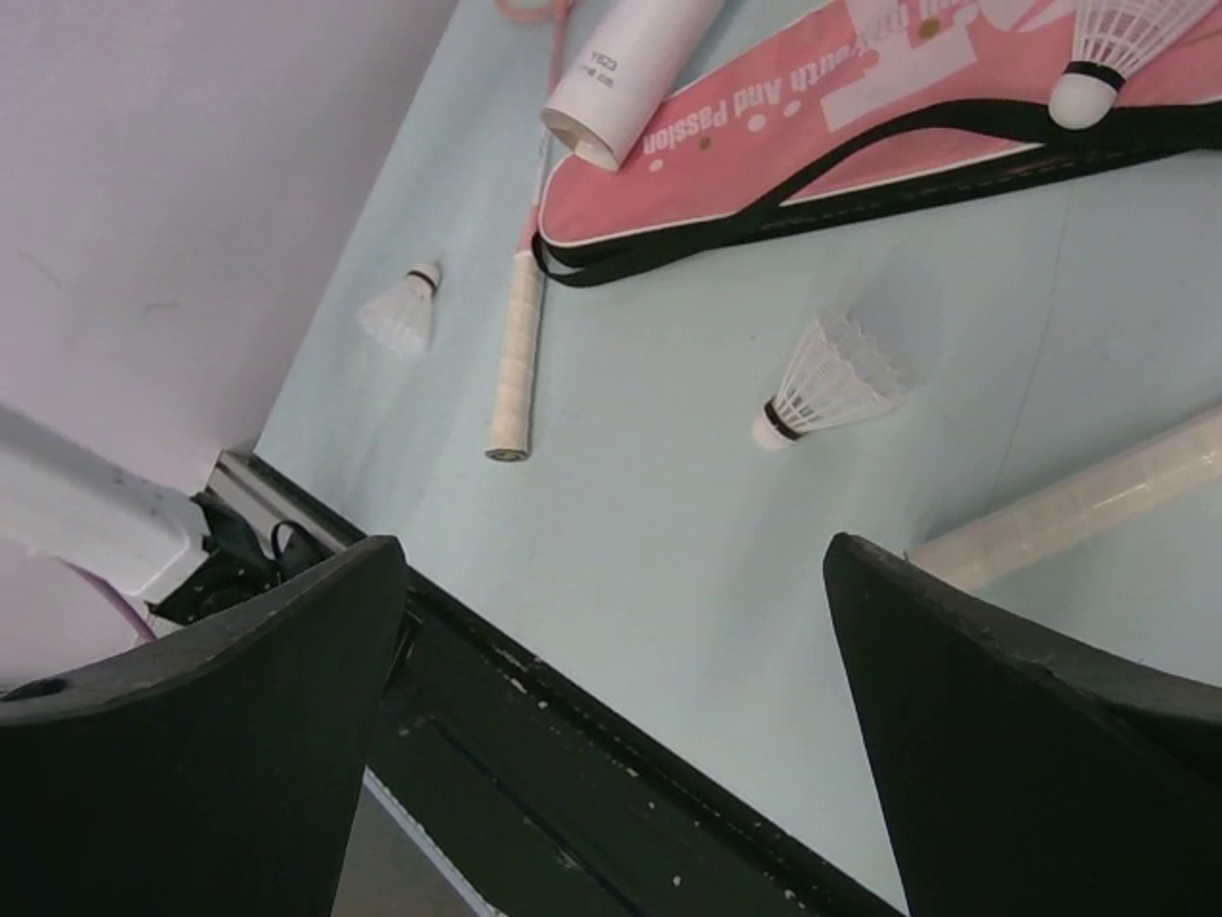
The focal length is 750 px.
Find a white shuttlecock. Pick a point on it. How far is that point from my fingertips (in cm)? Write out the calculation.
Where the fingertips would meet: at (613, 547), depth ≈ 14.9 cm
White shuttlecock: at (396, 319), depth ≈ 64.3 cm
Ahead = object depth - fingertip depth = 64.3 - 14.9 = 49.4 cm
Right of the fingertips ≈ -19.1 cm
Down from the fingertips ≈ -14.0 cm
Straight-line distance = √(ahead² + right² + down²) = √(49.4² + (-19.1)² + (-14.0)²) = 54.8 cm
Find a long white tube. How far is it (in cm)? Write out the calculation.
Position in the image: (1169, 467)
Opposite edges: (1063, 481), (1090, 538)
Apparent size = √((1090 - 1063)² + (538 - 481)²) = 63 px
Physical size ≈ 2.5 cm
Distance from the camera = focal length × physical size / apparent size = 750 × 2.5 / 63 = 29.8 cm
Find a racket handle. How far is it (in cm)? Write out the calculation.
Position in the image: (516, 381)
Opposite edges: (506, 462), (535, 261)
Apparent size = √((535 - 506)² + (462 - 261)²) = 203 px
Physical size ≈ 15.5 cm
Distance from the camera = focal length × physical size / apparent size = 750 × 15.5 / 203 = 57.3 cm
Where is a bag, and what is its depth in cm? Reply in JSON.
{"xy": [881, 106], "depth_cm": 41.8}
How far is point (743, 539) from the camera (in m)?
0.416
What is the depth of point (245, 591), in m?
0.512
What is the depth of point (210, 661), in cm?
8.3
